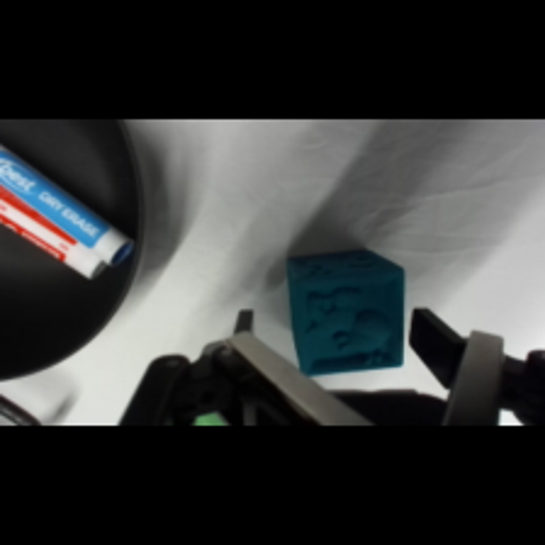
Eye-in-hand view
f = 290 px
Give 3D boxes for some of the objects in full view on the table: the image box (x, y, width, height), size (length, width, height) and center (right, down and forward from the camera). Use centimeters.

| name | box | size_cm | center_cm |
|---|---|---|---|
| teal cube | [287, 251, 117, 126] | [5.8, 5.7, 5.0] | [3.9, 2.0, 17.4] |

